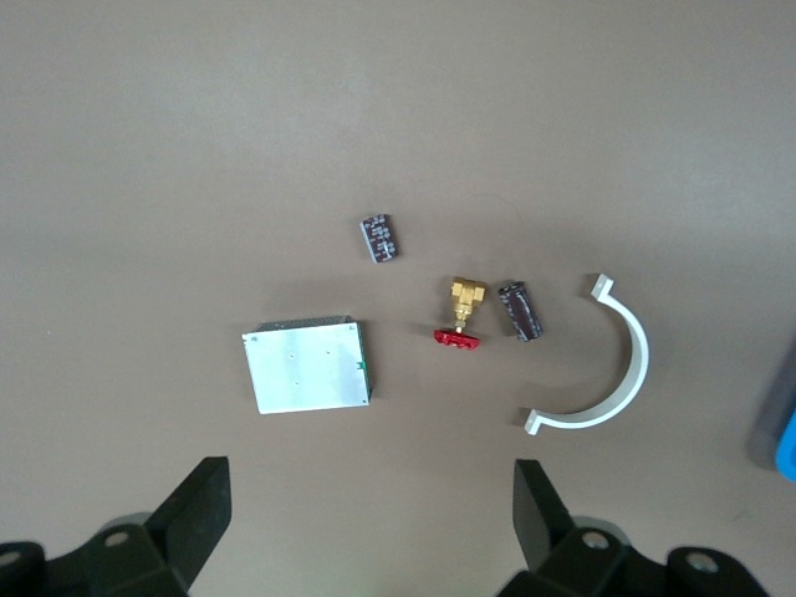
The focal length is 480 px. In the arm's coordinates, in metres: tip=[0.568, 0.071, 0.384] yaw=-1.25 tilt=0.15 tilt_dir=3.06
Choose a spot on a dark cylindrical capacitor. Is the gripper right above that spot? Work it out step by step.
Dark cylindrical capacitor: at (513, 292)
Where the gripper would land: (412, 282)
Error right in the picture ≈ 0.109 m
Error up in the picture ≈ -0.009 m
Picture right, in the arm's axes = (cos(yaw), sin(yaw)) = (cos(-1.25), sin(-1.25)) = (0.315, -0.949)
Picture up, in the arm's axes = (-sin(yaw), cos(yaw)) = (0.949, 0.315)
Move = error right * picture right + error up * picture up = 0.109 * (0.315, -0.949) + (-0.009) * (0.949, 0.315) = (0.026, -0.106) m
Target = tip + move = (0.568, 0.071) + (0.026, -0.106) = (0.594, -0.035) m
Length of the move = sqrt(0.026^2 + (-0.106)^2) = 0.109 m
Lined up (within 0.02 m)? 0.109 >= 0.02, so no
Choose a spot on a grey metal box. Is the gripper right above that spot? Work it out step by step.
Grey metal box: at (307, 366)
Where the gripper would land: (412, 282)
Error right in the picture ≈ -0.117 m
Error up in the picture ≈ -0.086 m
Picture right, in the arm's axes = (cos(yaw), sin(yaw)) = (cos(-1.25), sin(-1.25)) = (0.315, -0.949)
Picture up, in the arm's axes = (-sin(yaw), cos(yaw)) = (0.949, 0.315)
Move = error right * picture right + error up * picture up = -0.117 * (0.315, -0.949) + (-0.086) * (0.949, 0.315) = (-0.118, 0.084) m
Target = tip + move = (0.568, 0.071) + (-0.118, 0.084) = (0.450, 0.155) m
Length of the move = sqrt((-0.118)^2 + 0.084^2) = 0.145 m
Lined up (within 0.02 m)? 0.145 >= 0.02, so no
